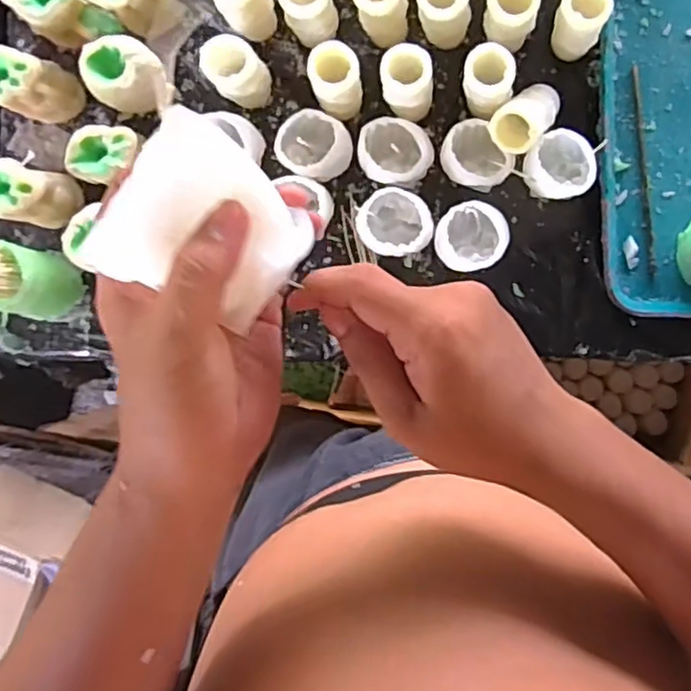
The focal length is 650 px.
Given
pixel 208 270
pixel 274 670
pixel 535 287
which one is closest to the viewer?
pixel 208 270

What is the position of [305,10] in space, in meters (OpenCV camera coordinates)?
(-0.040, -0.341, 0.631)

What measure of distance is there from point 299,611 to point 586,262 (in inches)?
18.96

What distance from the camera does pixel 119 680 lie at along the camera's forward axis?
0.341m

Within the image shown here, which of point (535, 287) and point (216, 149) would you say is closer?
point (216, 149)

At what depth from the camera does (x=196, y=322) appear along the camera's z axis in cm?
27.5

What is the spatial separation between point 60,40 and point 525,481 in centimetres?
68.1

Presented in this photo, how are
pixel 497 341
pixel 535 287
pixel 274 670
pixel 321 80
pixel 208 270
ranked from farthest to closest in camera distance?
1. pixel 535 287
2. pixel 321 80
3. pixel 274 670
4. pixel 497 341
5. pixel 208 270

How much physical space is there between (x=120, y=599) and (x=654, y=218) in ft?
1.954

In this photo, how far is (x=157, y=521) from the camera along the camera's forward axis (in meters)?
0.316

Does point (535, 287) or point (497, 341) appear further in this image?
point (535, 287)

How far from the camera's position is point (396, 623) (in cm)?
34.9

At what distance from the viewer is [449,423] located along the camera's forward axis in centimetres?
30.1

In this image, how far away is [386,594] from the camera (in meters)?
0.360

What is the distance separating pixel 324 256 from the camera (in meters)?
0.734

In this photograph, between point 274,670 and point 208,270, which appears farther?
point 274,670

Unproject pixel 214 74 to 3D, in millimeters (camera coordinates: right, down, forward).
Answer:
(-124, -266, 631)

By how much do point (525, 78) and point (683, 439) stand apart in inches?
30.41

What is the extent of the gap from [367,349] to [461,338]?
4.8 centimetres

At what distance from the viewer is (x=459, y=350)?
28.7 cm

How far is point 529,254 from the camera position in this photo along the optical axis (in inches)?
27.45

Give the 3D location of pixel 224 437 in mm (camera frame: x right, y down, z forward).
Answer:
(-50, 37, 307)

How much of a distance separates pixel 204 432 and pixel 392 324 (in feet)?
0.296
